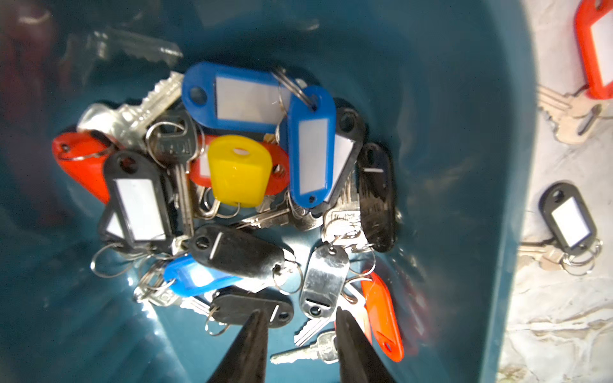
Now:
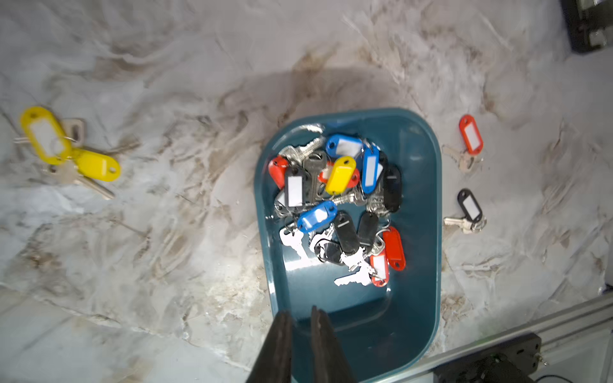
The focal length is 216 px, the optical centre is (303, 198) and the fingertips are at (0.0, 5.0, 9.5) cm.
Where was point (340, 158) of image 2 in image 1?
[227, 136]
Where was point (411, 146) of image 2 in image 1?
[429, 92]
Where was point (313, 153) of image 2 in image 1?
[161, 119]
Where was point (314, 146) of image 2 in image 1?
[160, 101]
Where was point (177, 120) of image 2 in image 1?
out of view
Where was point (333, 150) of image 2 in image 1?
[206, 109]
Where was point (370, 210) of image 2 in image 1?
[331, 241]
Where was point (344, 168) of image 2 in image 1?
[242, 168]
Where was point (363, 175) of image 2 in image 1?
[293, 168]
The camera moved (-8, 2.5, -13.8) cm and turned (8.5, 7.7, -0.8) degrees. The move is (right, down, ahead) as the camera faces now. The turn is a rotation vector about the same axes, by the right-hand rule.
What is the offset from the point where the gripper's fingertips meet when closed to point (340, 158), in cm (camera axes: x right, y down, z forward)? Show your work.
In image 1: (227, 136)
Lens distortion: small
Corrected for the turn = (227, 136) rotated by (-8.5, -7.7, 0.8) degrees = (196, 166)
Shift in x = 196 - 340 = -144 px
Pixels from centre = 196 - 303 = -107 px
Depth = (focal length × move right - pixels from centre × move ahead) / shift = (216 × (-8) - (-107) × (-13.8)) / (-144) = (-1728 - 1476.6) / (-144) = -3204.6 / (-144) = 22.3 cm
Right of the camera ≈ 3.8 cm
Down from the camera ≈ -3.9 cm
Offset = (right, down, depth) - fingertips = (3.8, -3.9, 22.3) - (0.0, 5.0, 9.5) = (3.8, -8.9, 12.8) cm
Would the fingertips close on that exact spot? no
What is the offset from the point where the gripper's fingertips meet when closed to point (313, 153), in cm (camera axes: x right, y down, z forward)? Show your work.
In image 1: (161, 119)
Lens distortion: small
Corrected for the turn = (161, 119) rotated by (-8.5, -7.7, 0.8) degrees = (124, 145)
Shift in x = 124 - 313 = -189 px
Pixels from centre = 124 - 303 = -179 px
Depth = (focal length × move right - pixels from centre × move ahead) / shift = (216 × (-8) - (-179) × (-13.8)) / (-189) = (-1728 - 2470.2) / (-189) = -4198.2 / (-189) = 22.2 cm
Right of the camera ≈ 1.0 cm
Down from the camera ≈ -4.4 cm
Offset = (right, down, depth) - fingertips = (1.0, -4.4, 22.2) - (0.0, 5.0, 9.5) = (1.0, -9.4, 12.7) cm
Would the fingertips close on that exact spot? no
